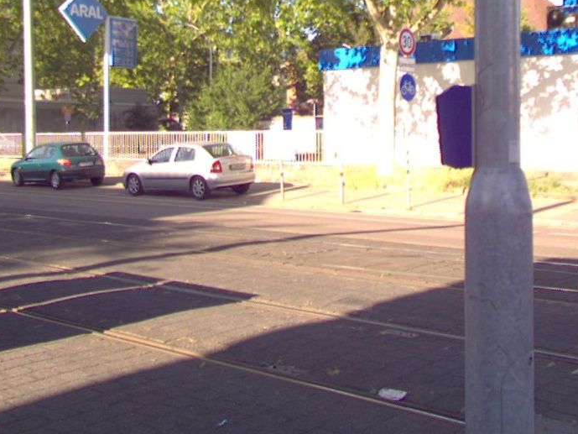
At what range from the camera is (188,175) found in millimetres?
21461

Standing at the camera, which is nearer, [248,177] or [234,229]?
[234,229]

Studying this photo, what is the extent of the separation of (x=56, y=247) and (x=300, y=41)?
49.4 m

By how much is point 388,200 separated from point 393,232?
6760 millimetres

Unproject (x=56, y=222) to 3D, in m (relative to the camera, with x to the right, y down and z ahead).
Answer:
(-3.81, 0.07, 13.79)

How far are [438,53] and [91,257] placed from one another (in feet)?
60.4

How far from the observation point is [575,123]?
2317cm

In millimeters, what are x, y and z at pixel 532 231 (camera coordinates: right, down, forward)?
(3994, 205, 13904)

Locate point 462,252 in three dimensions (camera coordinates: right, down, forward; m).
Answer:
(2.03, 0.38, 9.89)

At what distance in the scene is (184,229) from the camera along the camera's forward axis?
12405mm

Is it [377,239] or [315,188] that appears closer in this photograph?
[377,239]

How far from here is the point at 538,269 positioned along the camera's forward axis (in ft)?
28.6

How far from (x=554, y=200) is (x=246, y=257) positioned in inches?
420

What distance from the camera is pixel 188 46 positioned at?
56340mm

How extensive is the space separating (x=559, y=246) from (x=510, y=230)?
3046 millimetres

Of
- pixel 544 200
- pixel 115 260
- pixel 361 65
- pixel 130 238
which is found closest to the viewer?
pixel 115 260

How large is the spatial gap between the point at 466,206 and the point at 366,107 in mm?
10411

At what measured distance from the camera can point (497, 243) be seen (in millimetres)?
11225

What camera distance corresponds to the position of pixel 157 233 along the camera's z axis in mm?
11815

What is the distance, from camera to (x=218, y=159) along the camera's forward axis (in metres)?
21.2

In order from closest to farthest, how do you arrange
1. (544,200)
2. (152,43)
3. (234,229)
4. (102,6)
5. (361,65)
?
(234,229), (544,200), (361,65), (102,6), (152,43)

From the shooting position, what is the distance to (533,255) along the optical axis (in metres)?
9.55

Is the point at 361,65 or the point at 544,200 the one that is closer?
the point at 544,200
